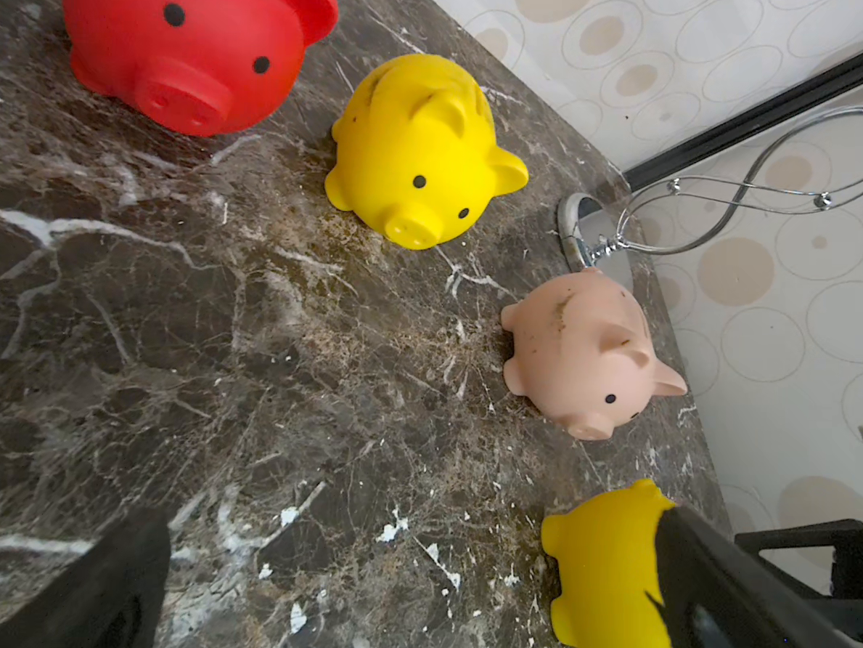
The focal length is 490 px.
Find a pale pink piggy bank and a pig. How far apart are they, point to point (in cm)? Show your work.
Pale pink piggy bank: pixel (585, 366), depth ≈ 34.4 cm
Pig: pixel (421, 173), depth ≈ 27.0 cm
Offset across the image ≈ 16.5 cm
Depth offset = 34.4 - 27.0 = 7.4 cm
Straight-line distance = √(offset across the image² + depth offset²) = √(16.5² + 7.4²) = 18.1 cm
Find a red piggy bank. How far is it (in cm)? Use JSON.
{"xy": [198, 9], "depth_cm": 18.5}
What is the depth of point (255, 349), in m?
0.25
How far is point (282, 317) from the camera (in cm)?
26.6
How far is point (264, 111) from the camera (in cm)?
23.2
